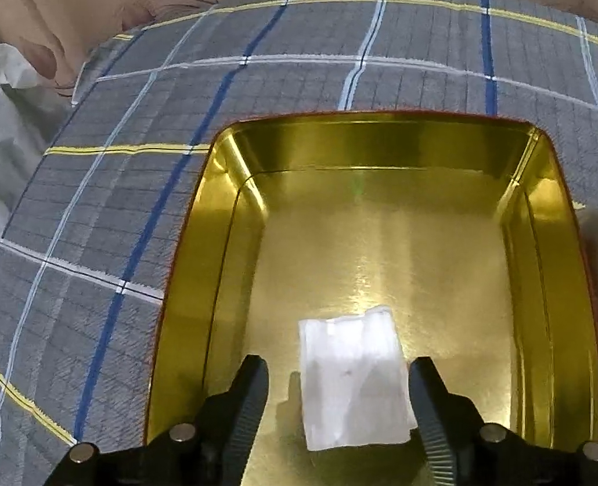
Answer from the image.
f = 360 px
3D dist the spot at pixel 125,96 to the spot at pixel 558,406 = 0.425 m
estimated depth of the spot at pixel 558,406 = 0.114 m
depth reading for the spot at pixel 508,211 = 0.176 m
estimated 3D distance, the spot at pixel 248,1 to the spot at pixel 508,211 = 0.371 m
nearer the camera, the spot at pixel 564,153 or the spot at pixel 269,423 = The spot at pixel 269,423
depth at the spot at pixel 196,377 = 0.158 m
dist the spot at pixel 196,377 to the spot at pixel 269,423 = 0.042 m
